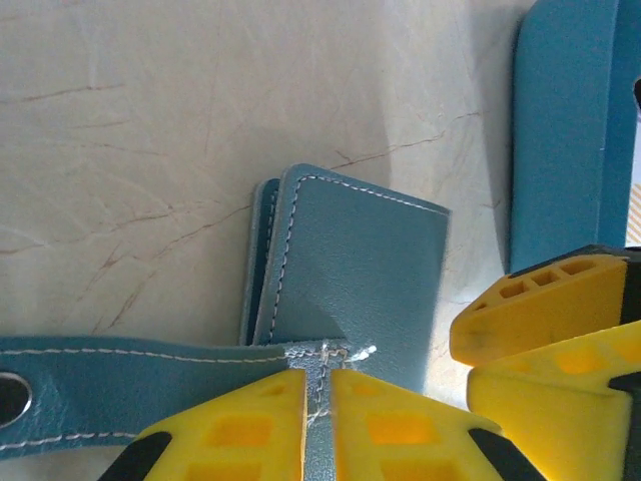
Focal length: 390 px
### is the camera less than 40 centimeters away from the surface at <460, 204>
Yep

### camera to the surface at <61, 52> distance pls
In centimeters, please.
Roughly 6.8 centimeters

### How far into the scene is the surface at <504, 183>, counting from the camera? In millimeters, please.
Roughly 217 millimeters

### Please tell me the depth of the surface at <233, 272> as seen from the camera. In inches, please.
Roughly 3.9 inches

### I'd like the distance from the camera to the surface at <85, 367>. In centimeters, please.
Roughly 7.2 centimeters

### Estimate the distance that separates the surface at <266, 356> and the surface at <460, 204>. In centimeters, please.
Roughly 12.9 centimeters

